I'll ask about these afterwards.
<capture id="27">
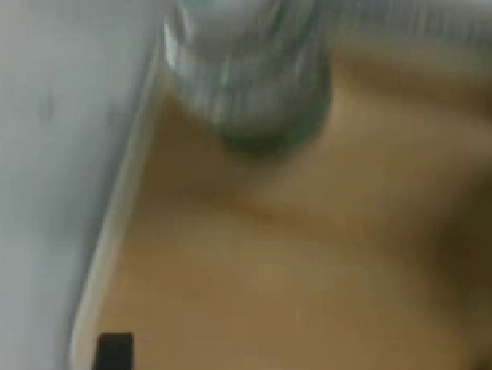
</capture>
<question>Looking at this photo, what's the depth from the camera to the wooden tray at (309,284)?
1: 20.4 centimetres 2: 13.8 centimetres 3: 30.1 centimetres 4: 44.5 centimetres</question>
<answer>4</answer>
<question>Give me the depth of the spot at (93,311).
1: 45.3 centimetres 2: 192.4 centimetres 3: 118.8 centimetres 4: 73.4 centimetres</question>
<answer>1</answer>
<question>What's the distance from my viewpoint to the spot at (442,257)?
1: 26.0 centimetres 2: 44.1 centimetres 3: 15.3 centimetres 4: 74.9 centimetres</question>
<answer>2</answer>
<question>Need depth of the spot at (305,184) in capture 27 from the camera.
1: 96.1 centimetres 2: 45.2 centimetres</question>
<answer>2</answer>
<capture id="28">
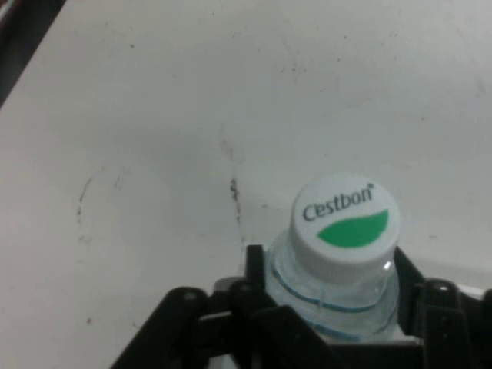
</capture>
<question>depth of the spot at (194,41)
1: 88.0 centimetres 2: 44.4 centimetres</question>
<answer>2</answer>
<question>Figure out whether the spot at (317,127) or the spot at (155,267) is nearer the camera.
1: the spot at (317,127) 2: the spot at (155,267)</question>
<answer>2</answer>
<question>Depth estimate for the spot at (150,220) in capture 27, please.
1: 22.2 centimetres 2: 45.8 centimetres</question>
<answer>2</answer>
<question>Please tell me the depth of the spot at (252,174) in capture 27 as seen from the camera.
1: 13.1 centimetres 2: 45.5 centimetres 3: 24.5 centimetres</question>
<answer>2</answer>
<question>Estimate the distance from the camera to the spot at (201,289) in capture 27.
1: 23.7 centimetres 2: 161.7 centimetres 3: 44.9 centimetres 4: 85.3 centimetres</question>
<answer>3</answer>
